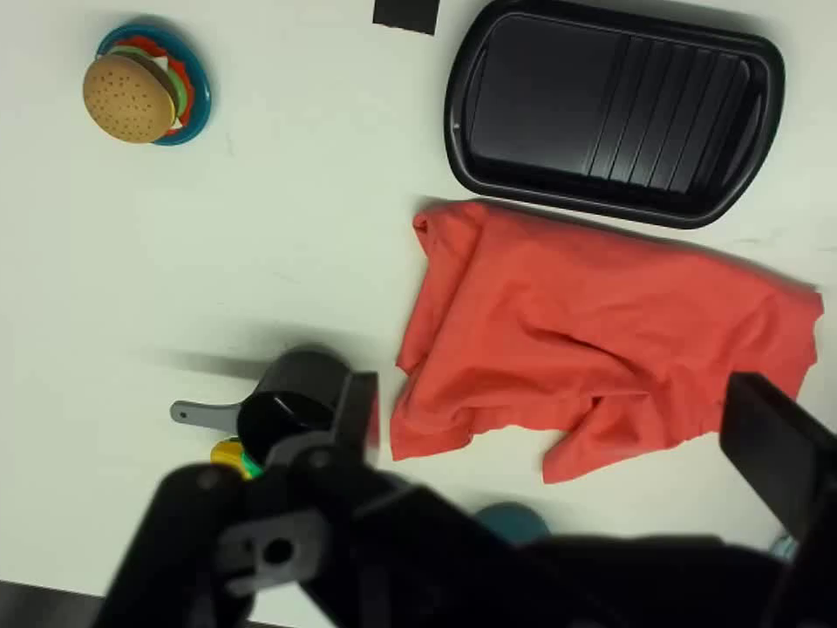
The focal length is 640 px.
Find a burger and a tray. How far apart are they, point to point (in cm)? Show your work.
Burger: pixel (126, 98), depth ≈ 47.5 cm
Tray: pixel (537, 105), depth ≈ 52.1 cm
Difference across the image ≈ 31.3 cm
Depth difference = 52.1 - 47.5 = 4.6 cm
Distance = sqrt(difference across the image^2 + depth difference^2) = sqrt(31.3^2 + 4.6^2) = 31.6 cm
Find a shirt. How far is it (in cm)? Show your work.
Position in the image: (575, 323)
Opposite edges: (406, 326), (800, 385)
Apparent span = sqrt((800 - 406)^2 + (385 - 326)^2) = 398 px
True span ≈ 38.8 cm
Depth = focal length * true span / apparent span = 640 * 38.8 / 398 = 62.4 cm
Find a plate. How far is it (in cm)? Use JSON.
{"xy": [201, 93], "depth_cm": 52.2}
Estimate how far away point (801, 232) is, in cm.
56.2
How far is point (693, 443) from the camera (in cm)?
69.8
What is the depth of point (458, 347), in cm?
62.8
